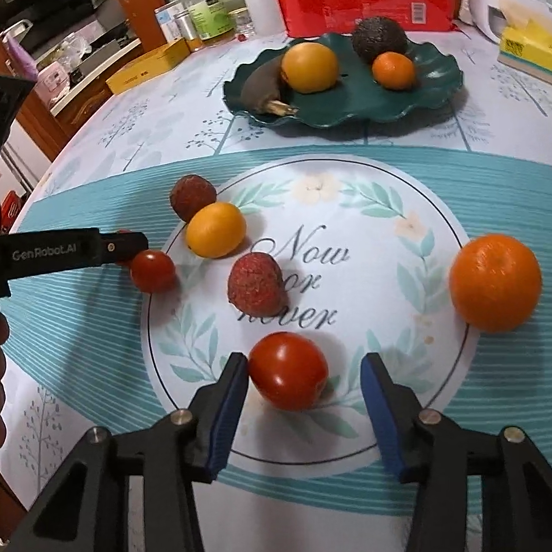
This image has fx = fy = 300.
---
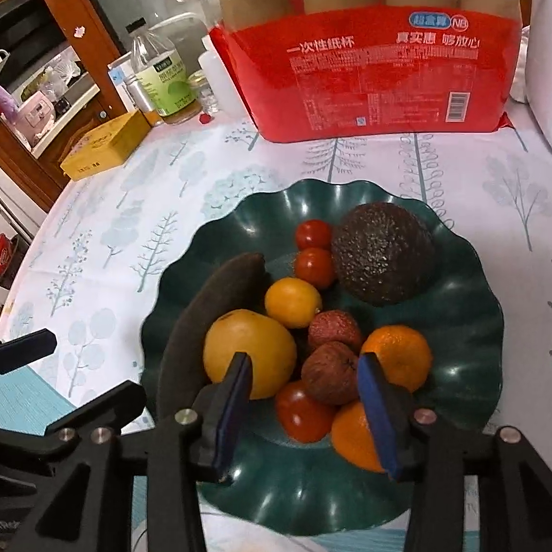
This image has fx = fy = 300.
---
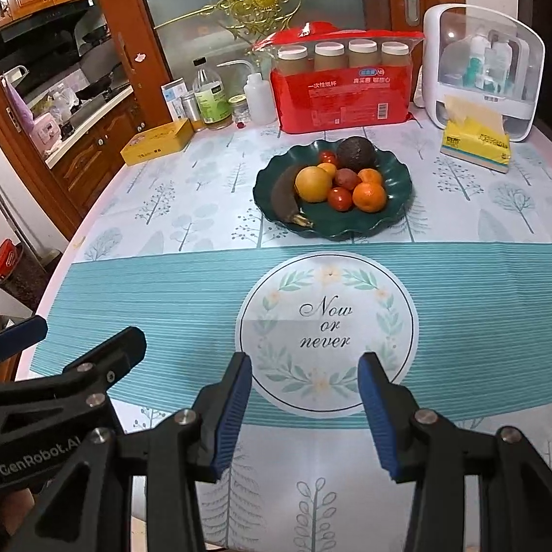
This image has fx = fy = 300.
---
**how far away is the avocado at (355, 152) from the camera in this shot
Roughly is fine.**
Around 0.42 m

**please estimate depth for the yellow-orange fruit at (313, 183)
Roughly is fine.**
Around 0.40 m

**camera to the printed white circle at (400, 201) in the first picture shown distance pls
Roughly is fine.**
Around 0.17 m

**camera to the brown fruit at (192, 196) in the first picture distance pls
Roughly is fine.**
Around 0.18 m

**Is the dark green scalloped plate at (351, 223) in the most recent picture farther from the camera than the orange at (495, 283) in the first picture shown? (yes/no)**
Yes

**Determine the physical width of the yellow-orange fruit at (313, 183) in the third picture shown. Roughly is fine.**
Around 0.05 m

